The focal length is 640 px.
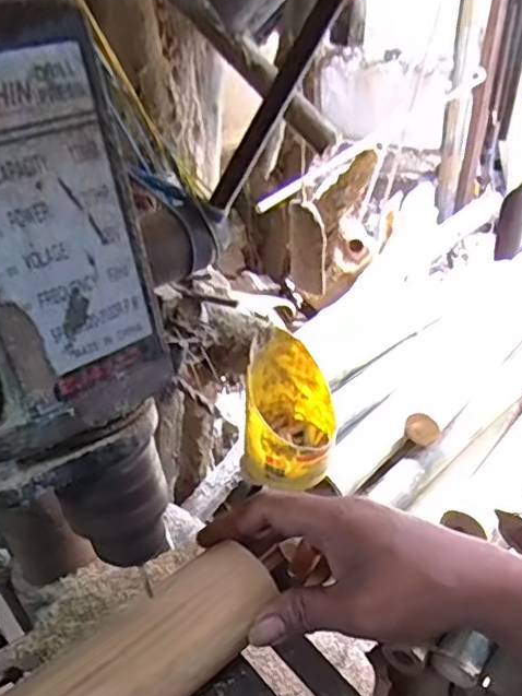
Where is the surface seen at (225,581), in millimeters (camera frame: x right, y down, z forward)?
(-17, 119, 308)

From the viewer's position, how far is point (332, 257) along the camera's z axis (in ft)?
4.416

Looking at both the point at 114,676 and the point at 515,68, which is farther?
the point at 515,68

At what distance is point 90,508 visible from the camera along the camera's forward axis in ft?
0.798

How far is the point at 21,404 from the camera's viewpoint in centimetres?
19.8

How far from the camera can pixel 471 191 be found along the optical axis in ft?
6.761

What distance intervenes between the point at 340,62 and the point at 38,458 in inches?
79.01

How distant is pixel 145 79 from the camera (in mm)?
684

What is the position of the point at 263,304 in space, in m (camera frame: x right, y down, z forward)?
(0.014, -0.067, 1.316)

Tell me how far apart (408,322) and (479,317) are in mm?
158

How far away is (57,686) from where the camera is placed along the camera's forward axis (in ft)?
0.858

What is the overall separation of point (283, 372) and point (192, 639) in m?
0.406

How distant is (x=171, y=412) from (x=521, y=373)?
73.4 centimetres

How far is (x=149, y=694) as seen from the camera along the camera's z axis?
0.269m

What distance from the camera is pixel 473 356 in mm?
1313

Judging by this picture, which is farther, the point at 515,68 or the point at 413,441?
the point at 413,441

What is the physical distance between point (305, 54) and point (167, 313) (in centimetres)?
39.0

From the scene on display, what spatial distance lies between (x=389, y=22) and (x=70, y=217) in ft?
6.225

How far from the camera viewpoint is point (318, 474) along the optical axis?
0.643 meters

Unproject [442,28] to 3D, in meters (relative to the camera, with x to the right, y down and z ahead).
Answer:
(0.484, -0.783, 1.803)

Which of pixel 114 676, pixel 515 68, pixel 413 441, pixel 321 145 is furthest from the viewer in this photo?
pixel 413 441

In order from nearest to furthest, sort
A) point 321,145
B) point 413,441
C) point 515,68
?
1. point 515,68
2. point 321,145
3. point 413,441
